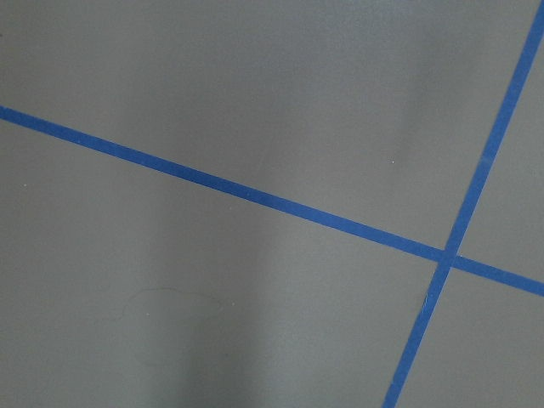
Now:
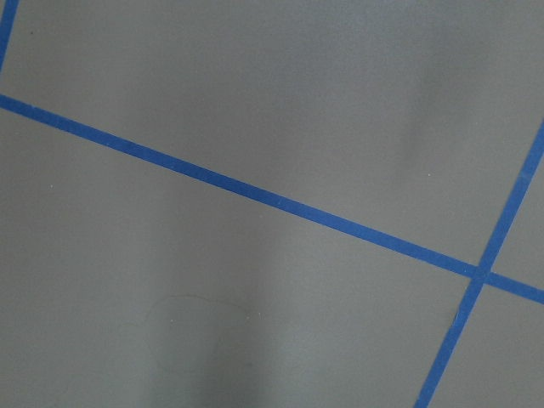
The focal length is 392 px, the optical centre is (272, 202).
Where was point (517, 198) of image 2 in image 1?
[479, 182]
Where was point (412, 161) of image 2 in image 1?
[376, 149]
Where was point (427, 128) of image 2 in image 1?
[389, 117]
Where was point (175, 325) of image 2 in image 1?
[151, 318]
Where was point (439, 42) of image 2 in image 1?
[398, 32]
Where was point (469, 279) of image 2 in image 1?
[436, 263]
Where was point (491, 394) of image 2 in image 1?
[463, 376]
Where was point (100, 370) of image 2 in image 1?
[79, 365]
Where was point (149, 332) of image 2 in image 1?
[125, 326]
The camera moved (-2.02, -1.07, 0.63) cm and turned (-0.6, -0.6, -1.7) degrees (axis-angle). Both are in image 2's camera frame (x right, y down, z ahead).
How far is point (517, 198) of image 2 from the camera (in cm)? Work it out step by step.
Same point in image 1: (479, 182)
Lens distortion: small
Corrected for the turn = (479, 182) rotated by (0.6, 0.6, 1.7) degrees = (485, 184)
Disparity in x = 485 - 517 = -32 px
Pixels from centre = 485 - 272 = 213 px
Depth = (focal length * move right - pixels from centre * move ahead) / disparity = (392 * (-2.02) - 213 * 0.63) / (-32) = (-791.84 - 134.19) / (-32) = -926.03 / (-32) = 28.9 cm
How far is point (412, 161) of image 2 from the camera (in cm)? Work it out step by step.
Same point in image 1: (376, 149)
Lens distortion: small
Corrected for the turn = (376, 149) rotated by (0.6, 0.6, 1.7) degrees = (382, 148)
Disparity in x = 382 - 412 = -30 px
Pixels from centre = 382 - 272 = 110 px
Depth = (focal length * move right - pixels from centre * move ahead) / disparity = (392 * (-2.02) - 110 * 0.63) / (-30) = (-791.84 - 69.3) / (-30) = -861.14 / (-30) = 28.7 cm
